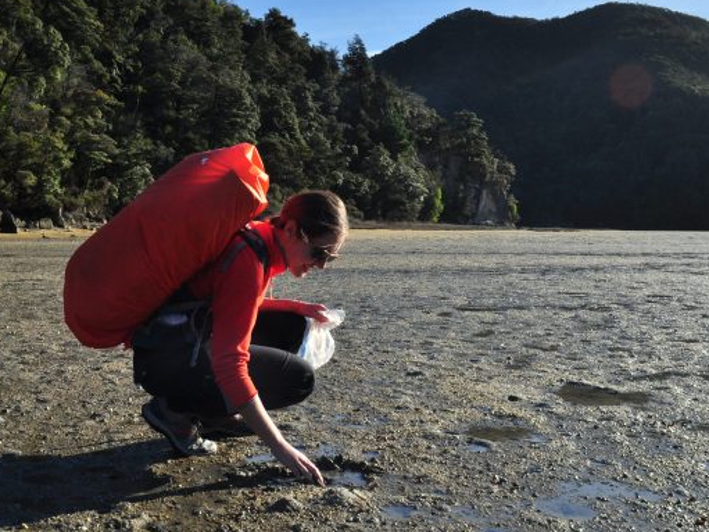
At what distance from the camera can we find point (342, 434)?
312 cm

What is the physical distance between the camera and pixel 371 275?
1198cm

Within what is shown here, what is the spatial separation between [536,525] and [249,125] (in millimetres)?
49902

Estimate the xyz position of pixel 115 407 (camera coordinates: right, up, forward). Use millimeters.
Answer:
(-1073, -636, 3401)

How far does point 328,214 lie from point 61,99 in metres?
41.1

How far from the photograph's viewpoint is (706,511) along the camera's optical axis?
236 centimetres

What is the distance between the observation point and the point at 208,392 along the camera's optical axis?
8.27 feet

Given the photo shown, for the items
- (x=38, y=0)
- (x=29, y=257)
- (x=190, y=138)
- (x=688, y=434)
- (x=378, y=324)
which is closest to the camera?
(x=688, y=434)

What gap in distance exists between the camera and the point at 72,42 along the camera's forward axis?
4289 cm

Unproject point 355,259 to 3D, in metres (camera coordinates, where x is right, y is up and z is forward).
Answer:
(0.02, 0.16, 17.31)

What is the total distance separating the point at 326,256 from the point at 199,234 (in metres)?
0.42

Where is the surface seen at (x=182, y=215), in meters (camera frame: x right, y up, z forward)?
(-0.51, 0.15, 2.25)

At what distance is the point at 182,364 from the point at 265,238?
1.70 ft

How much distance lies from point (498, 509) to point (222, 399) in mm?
926

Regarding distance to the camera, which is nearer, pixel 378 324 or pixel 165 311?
pixel 165 311

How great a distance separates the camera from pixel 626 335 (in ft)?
19.9

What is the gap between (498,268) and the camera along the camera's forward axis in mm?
14471

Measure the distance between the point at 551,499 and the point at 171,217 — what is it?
1460 millimetres

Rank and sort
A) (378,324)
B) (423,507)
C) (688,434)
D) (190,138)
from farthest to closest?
(190,138) > (378,324) > (688,434) > (423,507)

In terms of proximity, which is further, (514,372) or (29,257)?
(29,257)

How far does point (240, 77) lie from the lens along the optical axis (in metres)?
55.8

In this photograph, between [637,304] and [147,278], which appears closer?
[147,278]

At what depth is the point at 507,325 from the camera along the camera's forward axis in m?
6.51
